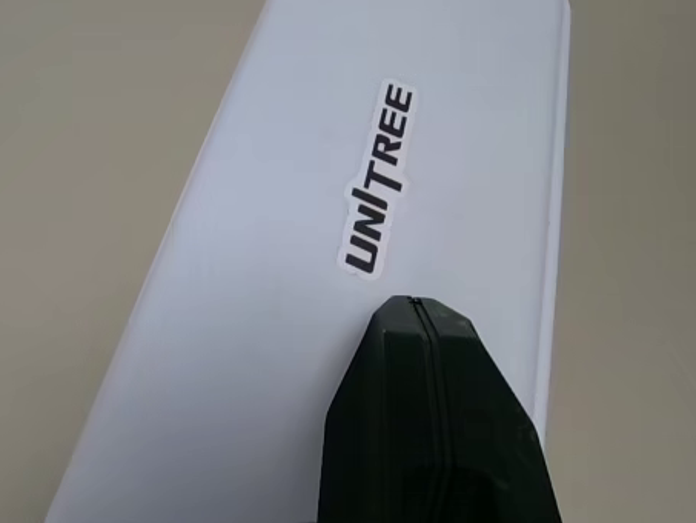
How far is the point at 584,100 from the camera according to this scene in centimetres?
18.9

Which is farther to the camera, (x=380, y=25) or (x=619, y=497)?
(x=380, y=25)

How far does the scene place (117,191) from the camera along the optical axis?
0.527 ft

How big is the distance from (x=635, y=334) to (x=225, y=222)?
0.10m

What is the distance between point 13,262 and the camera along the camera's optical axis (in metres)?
0.15

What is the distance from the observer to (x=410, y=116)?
0.15m

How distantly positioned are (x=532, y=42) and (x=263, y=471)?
0.13 metres

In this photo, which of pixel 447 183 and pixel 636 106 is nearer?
pixel 447 183

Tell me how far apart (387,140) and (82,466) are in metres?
0.09

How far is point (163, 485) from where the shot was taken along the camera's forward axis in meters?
0.11

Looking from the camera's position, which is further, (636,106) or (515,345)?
(636,106)

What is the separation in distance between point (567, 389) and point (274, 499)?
74 millimetres

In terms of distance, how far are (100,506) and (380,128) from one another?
3.92 inches

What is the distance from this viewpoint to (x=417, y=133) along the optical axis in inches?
5.78

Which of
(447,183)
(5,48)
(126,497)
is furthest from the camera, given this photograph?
(5,48)

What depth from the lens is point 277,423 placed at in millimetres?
115

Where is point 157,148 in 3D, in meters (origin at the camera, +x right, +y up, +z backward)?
(-0.052, 0.031, -0.169)

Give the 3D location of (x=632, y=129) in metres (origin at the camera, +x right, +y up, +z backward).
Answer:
(0.086, 0.040, -0.184)

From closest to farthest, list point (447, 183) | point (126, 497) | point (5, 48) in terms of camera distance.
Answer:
point (126, 497) < point (447, 183) < point (5, 48)

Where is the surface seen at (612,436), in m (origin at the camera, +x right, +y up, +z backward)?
(0.061, -0.040, -0.136)

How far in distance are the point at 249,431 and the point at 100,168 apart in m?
0.09

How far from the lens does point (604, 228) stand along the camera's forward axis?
16.5 centimetres

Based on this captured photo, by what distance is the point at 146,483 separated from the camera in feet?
0.35
